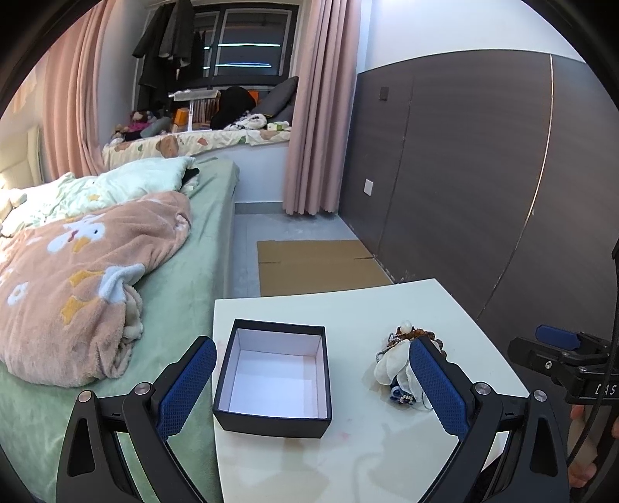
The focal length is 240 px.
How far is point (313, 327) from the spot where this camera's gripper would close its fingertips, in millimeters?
140

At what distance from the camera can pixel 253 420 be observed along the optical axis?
0.18 meters

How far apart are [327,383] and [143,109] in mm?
2394

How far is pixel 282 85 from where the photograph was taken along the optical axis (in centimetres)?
154.8

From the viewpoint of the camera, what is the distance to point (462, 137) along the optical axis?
670mm

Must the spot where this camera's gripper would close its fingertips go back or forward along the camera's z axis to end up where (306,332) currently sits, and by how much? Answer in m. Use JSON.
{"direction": "forward", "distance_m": 0.139}

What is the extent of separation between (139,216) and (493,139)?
1.06 m

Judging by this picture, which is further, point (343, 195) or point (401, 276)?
point (343, 195)

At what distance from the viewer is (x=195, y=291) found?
1.241 ft

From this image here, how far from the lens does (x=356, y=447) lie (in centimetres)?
19.8

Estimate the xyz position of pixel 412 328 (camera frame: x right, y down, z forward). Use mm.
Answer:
(146, 86, 314)

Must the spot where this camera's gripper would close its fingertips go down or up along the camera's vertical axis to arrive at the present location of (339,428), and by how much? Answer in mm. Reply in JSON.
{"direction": "down", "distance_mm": 139}

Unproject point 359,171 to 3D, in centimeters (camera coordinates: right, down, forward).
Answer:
(32.7, -66.1, 150.4)

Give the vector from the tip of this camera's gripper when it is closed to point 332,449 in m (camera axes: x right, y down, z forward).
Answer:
(0.023, 0.153, 0.065)

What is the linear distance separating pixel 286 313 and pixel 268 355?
0.277 feet

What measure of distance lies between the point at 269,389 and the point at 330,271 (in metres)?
1.03

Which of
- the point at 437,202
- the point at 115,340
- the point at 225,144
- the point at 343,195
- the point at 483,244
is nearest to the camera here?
the point at 115,340

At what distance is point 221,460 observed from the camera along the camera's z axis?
0.17 m

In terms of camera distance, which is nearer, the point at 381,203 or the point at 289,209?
the point at 381,203

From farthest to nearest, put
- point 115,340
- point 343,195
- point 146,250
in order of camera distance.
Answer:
point 343,195
point 146,250
point 115,340

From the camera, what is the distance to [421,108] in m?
0.84

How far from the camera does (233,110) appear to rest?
5.120 ft

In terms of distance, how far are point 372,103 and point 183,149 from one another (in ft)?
4.34

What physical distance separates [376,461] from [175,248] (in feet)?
1.72

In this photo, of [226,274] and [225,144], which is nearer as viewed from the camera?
[226,274]

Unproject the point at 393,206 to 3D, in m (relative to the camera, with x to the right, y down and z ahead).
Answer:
(0.434, -0.333, 1.183)

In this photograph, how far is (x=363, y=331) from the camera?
345mm
